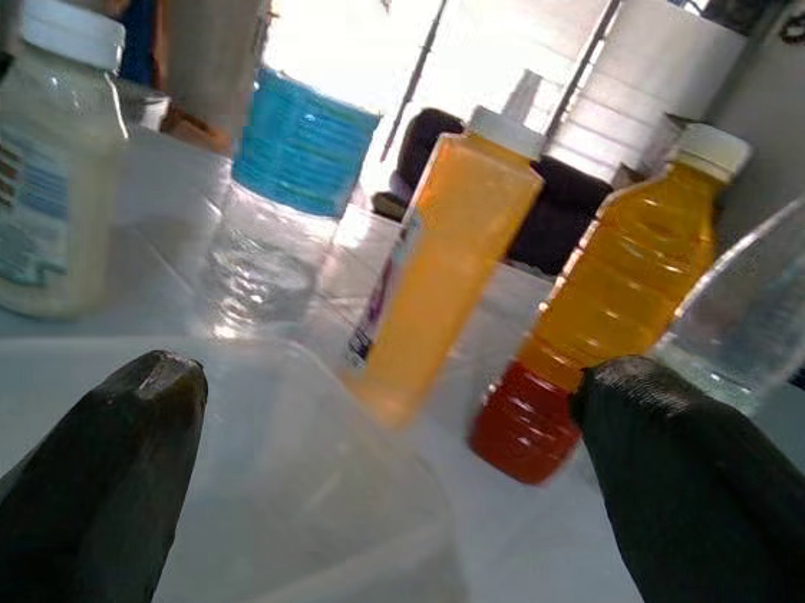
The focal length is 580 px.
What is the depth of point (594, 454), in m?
0.095
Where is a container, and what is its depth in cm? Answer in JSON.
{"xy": [637, 262], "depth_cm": 28.8}
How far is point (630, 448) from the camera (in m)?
0.081
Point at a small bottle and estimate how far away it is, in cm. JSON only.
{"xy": [60, 132], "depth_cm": 24.5}
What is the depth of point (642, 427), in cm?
7.8
